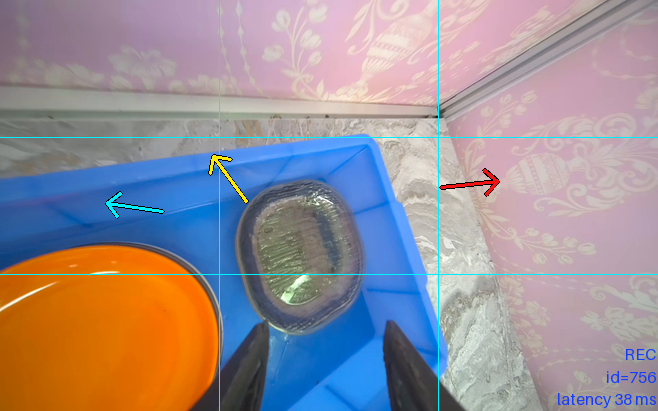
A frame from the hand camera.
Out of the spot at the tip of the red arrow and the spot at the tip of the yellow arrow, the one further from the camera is the spot at the tip of the red arrow.
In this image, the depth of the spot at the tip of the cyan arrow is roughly 15 cm.
